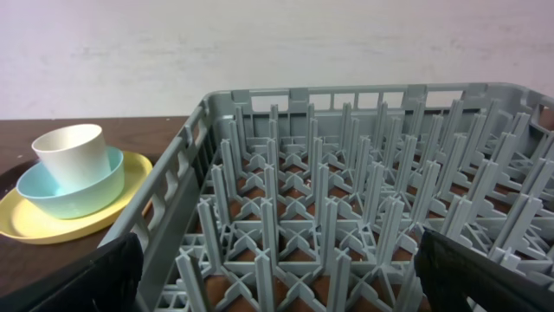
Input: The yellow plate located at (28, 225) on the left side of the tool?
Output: Yep.
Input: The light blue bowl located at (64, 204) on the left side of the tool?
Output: Yep.
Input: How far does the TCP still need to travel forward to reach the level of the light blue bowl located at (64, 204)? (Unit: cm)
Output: Roughly 20.1 cm.
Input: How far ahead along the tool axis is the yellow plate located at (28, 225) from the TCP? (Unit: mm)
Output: Roughly 197 mm.
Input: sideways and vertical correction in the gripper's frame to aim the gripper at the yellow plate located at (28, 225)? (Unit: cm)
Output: Left: 30.0 cm and down: 14.7 cm.
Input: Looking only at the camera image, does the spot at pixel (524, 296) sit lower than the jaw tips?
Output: Yep.
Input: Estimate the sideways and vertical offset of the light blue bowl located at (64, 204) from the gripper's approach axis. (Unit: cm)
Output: Left: 25.0 cm and down: 12.0 cm.
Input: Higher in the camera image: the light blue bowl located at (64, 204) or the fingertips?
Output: The light blue bowl located at (64, 204).
